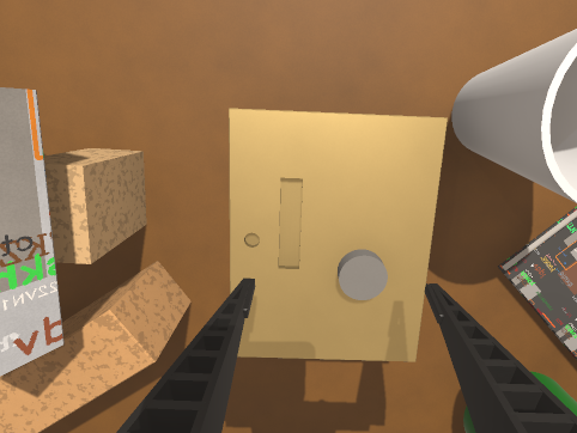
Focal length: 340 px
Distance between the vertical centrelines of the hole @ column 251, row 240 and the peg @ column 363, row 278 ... 62 millimetres
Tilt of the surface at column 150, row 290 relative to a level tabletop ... 90 deg
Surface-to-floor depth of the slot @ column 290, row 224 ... 4 millimetres
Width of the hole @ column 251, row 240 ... 8 millimetres
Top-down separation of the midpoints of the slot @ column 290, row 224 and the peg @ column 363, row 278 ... 47 millimetres
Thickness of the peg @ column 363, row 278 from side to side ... 26 millimetres
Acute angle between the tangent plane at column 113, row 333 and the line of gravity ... 90 deg
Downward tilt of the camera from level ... 72 deg
